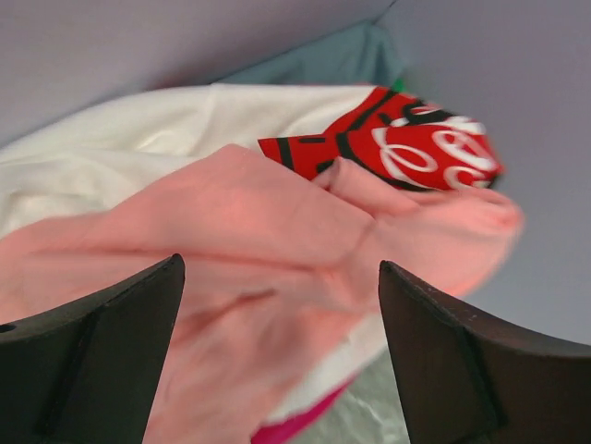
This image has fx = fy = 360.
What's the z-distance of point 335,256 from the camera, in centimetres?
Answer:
21.6 cm.
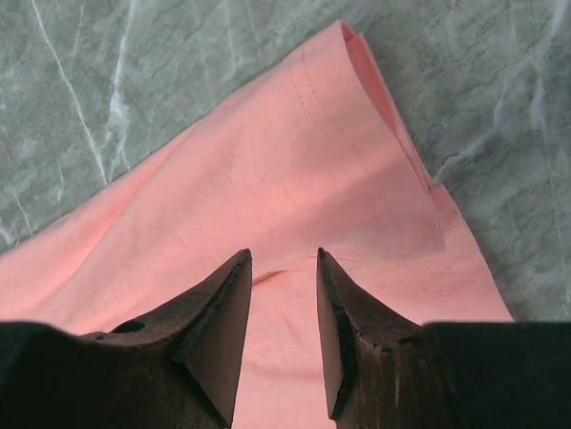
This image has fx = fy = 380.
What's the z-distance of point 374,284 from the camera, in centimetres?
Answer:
20.3 cm.
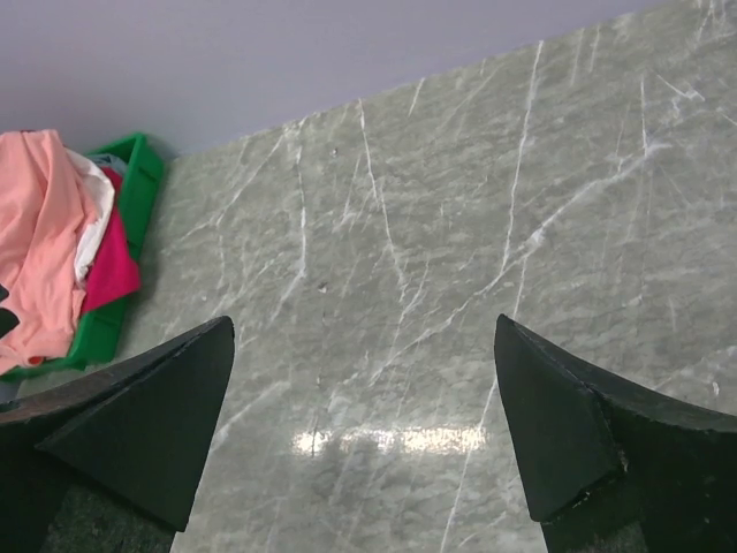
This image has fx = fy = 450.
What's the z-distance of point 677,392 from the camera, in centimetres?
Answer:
33.9 cm.
